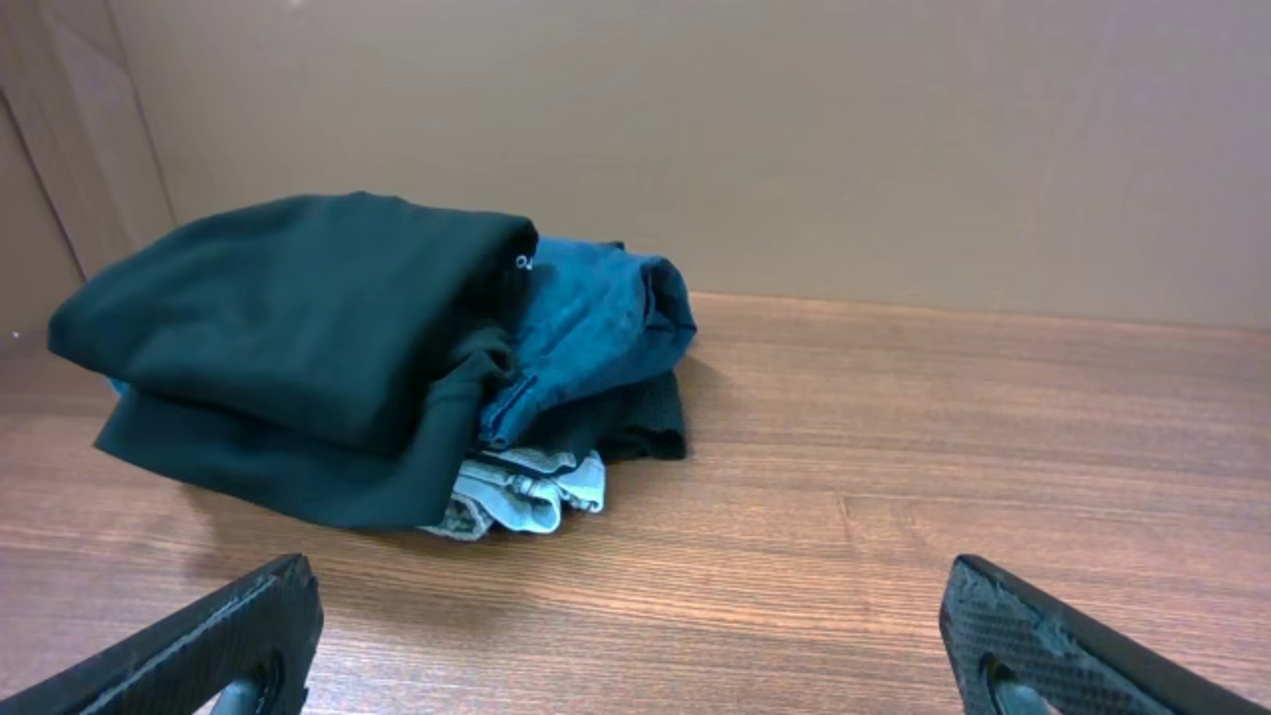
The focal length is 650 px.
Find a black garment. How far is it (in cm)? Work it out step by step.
Position in the image: (298, 334)
Edges: (56, 314), (502, 382)
Apparent size = sqrt((502 - 56)**2 + (382 - 314)**2) = 451 px
Physical size ~ 21.7 cm
Depth = focal length * physical size / apparent size = 650 * 21.7 / 451 = 31.3 cm
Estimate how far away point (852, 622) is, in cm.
29.7
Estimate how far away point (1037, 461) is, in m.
0.403
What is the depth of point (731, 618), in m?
0.297
